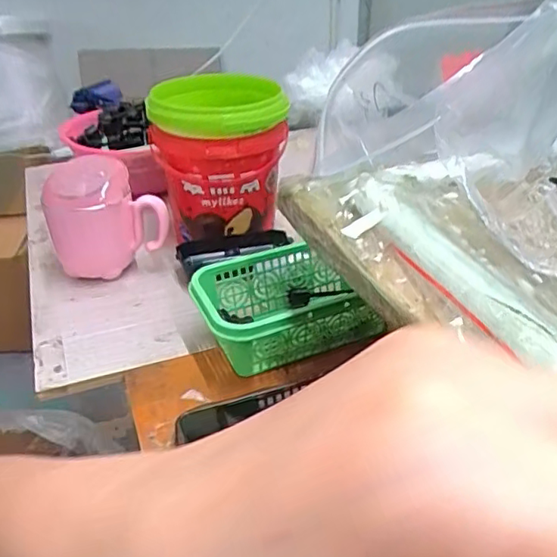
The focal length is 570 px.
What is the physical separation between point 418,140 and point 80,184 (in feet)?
0.974

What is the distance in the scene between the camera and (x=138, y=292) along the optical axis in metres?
0.532

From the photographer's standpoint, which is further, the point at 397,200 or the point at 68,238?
the point at 68,238

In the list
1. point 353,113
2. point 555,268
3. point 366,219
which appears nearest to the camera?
point 555,268

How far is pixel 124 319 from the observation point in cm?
49.8

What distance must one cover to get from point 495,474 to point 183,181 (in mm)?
500

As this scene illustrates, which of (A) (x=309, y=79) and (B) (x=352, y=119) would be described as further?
(A) (x=309, y=79)

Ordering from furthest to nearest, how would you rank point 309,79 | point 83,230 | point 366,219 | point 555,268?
point 309,79 → point 83,230 → point 366,219 → point 555,268

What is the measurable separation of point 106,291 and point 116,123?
0.252 metres

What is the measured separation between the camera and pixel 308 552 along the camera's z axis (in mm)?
74

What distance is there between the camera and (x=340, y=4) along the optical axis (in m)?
1.574

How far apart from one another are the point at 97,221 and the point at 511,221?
1.148ft

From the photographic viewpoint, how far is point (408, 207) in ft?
1.054

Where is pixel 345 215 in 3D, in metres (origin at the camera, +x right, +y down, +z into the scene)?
(0.040, -0.038, 0.340)

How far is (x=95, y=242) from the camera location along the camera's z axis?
52.8 centimetres

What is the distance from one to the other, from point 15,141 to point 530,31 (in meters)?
1.650

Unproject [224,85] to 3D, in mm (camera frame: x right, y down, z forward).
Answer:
(-56, -201, 594)

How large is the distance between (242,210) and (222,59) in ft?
3.348

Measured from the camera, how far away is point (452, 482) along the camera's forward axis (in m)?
0.067

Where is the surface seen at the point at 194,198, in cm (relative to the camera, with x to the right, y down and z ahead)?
(-8.0, -7.7, 54.7)

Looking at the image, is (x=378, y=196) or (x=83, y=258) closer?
(x=378, y=196)

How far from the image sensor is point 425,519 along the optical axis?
0.067 meters

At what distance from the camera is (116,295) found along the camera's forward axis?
20.88 inches
